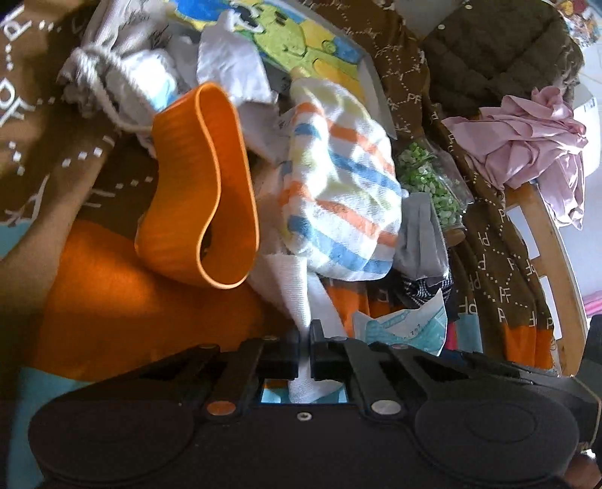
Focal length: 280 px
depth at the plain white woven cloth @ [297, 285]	14 cm
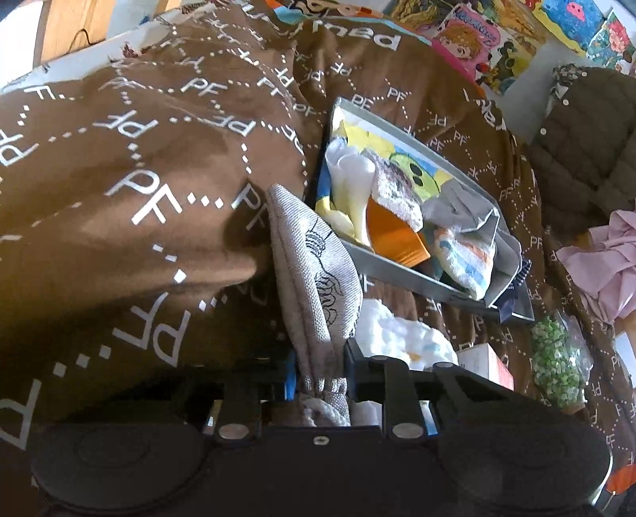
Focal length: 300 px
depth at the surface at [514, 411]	6 cm
